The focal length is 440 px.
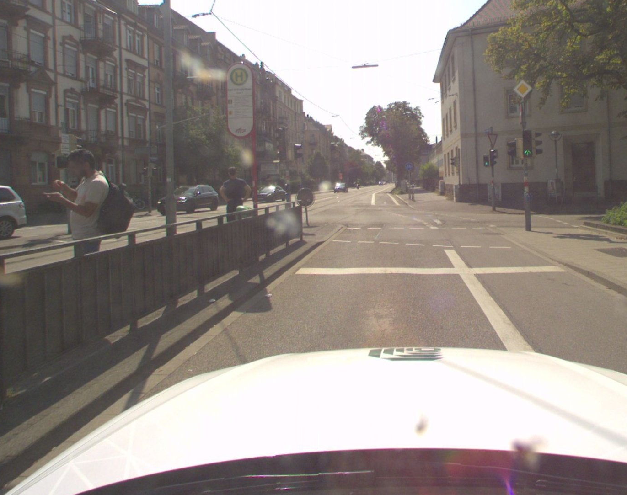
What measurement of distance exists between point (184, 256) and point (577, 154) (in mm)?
23635

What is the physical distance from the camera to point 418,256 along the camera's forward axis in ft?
29.8

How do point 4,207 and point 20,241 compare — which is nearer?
point 20,241

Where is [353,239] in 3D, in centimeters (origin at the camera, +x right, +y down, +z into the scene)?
(115, -21, 1212)

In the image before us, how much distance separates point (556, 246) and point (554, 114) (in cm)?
1657

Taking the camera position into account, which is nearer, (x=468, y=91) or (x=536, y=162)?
(x=536, y=162)

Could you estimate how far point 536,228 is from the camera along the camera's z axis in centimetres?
1286

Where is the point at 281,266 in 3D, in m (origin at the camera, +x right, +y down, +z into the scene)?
(-0.48, 0.30, 7.99)

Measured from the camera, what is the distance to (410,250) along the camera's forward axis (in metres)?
9.88

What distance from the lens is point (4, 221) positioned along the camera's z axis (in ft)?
53.6

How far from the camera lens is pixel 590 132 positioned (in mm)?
20989

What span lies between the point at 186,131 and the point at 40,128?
41.9 ft

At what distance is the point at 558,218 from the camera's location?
14953 mm

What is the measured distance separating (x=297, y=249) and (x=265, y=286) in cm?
303

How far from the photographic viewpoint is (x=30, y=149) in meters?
29.9

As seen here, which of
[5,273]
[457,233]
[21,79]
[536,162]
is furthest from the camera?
[21,79]

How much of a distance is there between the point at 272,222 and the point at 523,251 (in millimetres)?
5383

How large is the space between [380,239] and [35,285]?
7222 millimetres

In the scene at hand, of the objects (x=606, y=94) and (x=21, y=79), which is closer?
(x=606, y=94)

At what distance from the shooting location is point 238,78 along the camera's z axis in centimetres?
828

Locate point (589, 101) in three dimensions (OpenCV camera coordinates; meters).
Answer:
(14.81, -7.57, 20.75)

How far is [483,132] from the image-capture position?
24374 mm

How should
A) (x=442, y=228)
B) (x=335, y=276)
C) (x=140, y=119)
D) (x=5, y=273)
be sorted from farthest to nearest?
(x=140, y=119) → (x=442, y=228) → (x=5, y=273) → (x=335, y=276)
